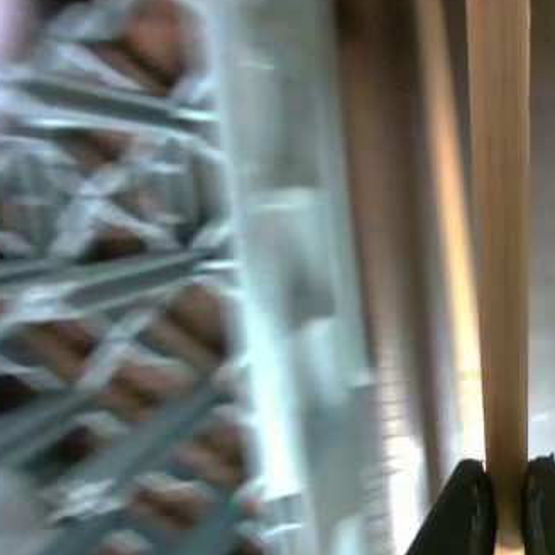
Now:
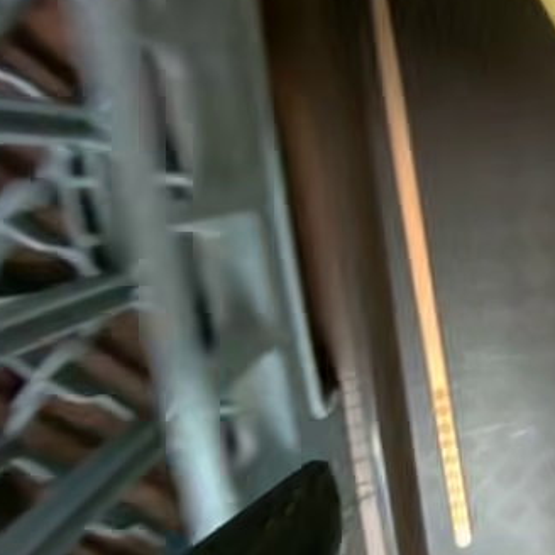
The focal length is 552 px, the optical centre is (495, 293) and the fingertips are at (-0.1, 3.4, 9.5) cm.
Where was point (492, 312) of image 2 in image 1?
[525, 301]
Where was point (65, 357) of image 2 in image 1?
[145, 320]
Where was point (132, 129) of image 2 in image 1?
[227, 115]
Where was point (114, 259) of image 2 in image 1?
[195, 236]
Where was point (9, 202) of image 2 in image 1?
[107, 182]
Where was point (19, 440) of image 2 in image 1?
[100, 394]
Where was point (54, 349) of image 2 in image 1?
[132, 313]
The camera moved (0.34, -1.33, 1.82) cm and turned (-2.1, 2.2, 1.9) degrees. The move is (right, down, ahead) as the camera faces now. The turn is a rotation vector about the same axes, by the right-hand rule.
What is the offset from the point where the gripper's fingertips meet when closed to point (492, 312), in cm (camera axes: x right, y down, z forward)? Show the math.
Match in image 1: (525, 301)
Lens distortion: small
Corrected for the turn = (525, 301) rotated by (2.1, -2.2, -1.9) degrees = (504, 280)
Disparity in y = 280 - 312 = -32 px
Pixels from centre = 280 - 293 = -13 px
Depth = (focal length × move down - pixels from centre × move ahead) / disparity = (552 × (-1.33) - (-13) × 1.82) / (-32) = (-734.16 - (-23.66)) / (-32) = -710.5 / (-32) = 22.2 cm
Right of the camera = (x - centre x) × depth / focal length = (492 - 495) × 22.2 / 552 = -0.1 cm
Down from the camera = (y - centre y) × depth / focal length = (312 - 293) × 22.2 / 552 = 0.8 cm
From the fingertips = (right, down, depth) - fingertips = (-0.1, 0.8, 22.2) - (-0.1, 3.4, 9.5) = (0.0, -2.6, 12.7) cm
Would the fingertips close on that exact spot? no
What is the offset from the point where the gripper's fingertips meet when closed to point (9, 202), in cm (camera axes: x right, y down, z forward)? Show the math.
Match in image 1: (107, 182)
Lens distortion: small
Corrected for the turn = (107, 182) rotated by (2.1, -2.2, -1.9) degrees = (67, 171)
Disparity in x = 67 - 9 = 58 px
Pixels from centre = 67 - 495 = -428 px
Depth = (focal length × move right - pixels from centre × move ahead) / disparity = (552 × 0.34 - (-428) × 1.82) / 58 = (187.68 - (-778.96)) / 58 = 966.64 / 58 = 16.7 cm
Right of the camera ≈ -14.9 cm
Down from the camera ≈ -2.8 cm
From the fingertips = (right, down, depth) - fingertips = (-14.9, -2.8, 16.7) - (-0.1, 3.4, 9.5) = (-14.8, -6.2, 7.2) cm
Would the fingertips close on that exact spot? no
